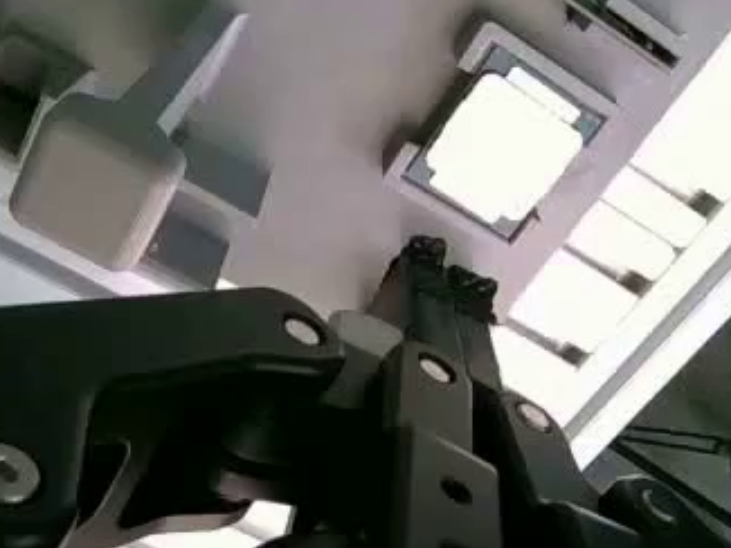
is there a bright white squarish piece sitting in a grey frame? yes, a bright white squarish piece is sitting in a grey frame.
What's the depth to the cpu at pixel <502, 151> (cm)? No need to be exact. 31
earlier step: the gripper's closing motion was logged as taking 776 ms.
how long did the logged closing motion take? 776 ms
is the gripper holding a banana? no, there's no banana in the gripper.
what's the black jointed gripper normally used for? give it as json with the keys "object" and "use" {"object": "black jointed gripper", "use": "grasping and moving things"}
